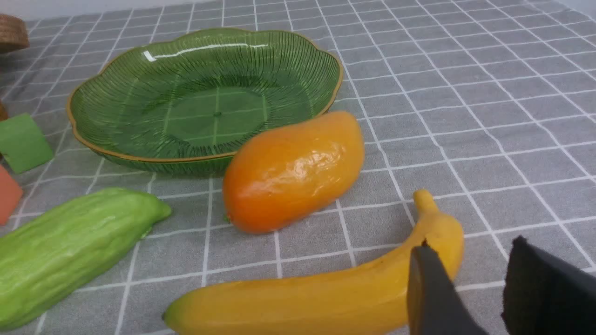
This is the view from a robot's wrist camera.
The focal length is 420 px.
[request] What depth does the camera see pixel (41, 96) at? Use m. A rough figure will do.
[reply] 0.47 meters.
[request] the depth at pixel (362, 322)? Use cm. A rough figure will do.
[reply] 21 centimeters.
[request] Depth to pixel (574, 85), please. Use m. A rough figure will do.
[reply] 0.41 meters.
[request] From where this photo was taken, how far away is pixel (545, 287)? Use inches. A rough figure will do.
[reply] 4 inches.
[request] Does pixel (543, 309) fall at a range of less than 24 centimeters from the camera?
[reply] Yes.
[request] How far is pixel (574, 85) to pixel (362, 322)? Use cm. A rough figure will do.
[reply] 35 centimeters.
